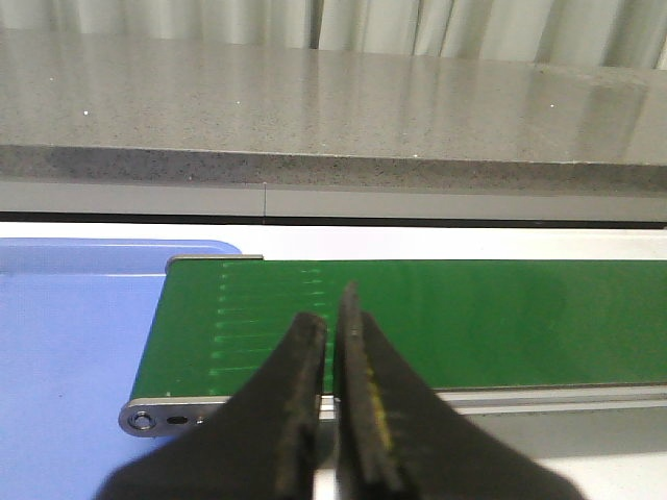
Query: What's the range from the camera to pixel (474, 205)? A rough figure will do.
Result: Depth: 64 centimetres.
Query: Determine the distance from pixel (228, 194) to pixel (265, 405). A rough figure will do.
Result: It's about 54 centimetres.
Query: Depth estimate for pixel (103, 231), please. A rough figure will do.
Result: Approximately 58 centimetres.
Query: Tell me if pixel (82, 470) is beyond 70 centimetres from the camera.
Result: No
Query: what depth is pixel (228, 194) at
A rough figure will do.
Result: 60 centimetres from the camera.
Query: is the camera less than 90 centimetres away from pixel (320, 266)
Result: Yes
